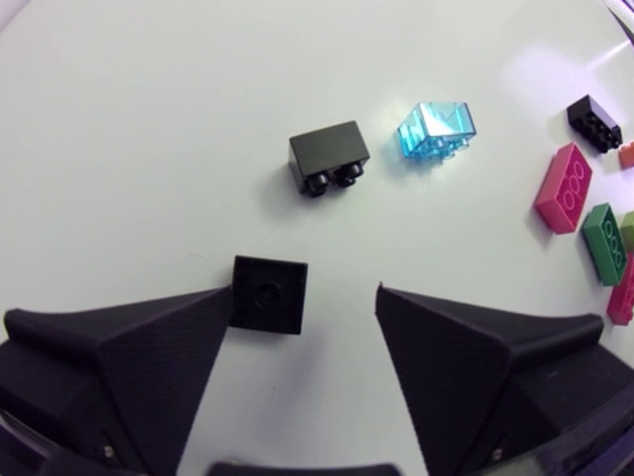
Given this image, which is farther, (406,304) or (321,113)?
(321,113)

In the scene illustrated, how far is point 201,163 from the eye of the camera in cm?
14.8

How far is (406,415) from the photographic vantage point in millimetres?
148

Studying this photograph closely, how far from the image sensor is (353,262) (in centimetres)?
15.2

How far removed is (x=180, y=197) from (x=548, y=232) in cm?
24.0

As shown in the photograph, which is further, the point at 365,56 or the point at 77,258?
the point at 365,56

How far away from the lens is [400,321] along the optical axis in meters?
0.090

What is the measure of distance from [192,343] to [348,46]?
18.4 cm

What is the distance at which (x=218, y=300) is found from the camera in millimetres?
108

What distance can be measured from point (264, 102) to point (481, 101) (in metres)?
0.147

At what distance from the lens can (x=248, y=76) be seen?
155mm

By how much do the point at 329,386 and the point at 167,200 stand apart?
0.131 m

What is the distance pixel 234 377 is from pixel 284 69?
175 millimetres

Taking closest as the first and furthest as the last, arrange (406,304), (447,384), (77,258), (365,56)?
(447,384)
(406,304)
(77,258)
(365,56)

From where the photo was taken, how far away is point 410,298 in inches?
3.48

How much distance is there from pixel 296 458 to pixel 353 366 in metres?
0.067

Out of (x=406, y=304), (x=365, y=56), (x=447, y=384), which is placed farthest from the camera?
(x=365, y=56)

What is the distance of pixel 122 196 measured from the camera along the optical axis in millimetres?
142

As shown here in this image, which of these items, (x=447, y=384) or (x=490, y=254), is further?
(x=490, y=254)

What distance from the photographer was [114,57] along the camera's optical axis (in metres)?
0.148

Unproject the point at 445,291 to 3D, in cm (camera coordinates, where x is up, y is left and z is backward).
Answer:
(-3.1, -7.2, -15.6)

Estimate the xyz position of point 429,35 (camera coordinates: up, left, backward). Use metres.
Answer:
(0.145, -0.085, -0.172)

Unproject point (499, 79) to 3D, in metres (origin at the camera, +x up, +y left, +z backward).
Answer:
(0.116, -0.143, -0.175)
